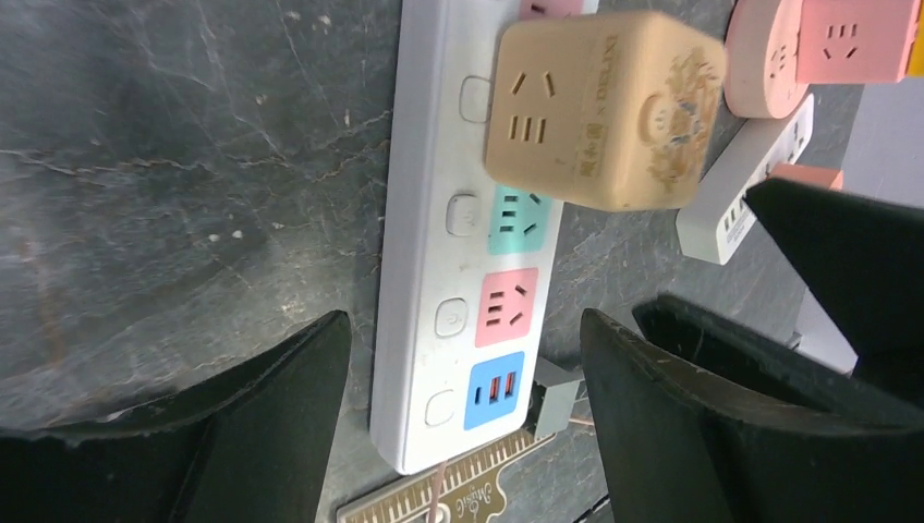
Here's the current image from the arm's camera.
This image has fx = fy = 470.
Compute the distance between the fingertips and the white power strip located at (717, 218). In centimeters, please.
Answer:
Approximately 25.8 cm.
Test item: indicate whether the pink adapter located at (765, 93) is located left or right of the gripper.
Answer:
Right.
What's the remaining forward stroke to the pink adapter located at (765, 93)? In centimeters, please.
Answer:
Approximately 21.0 cm.
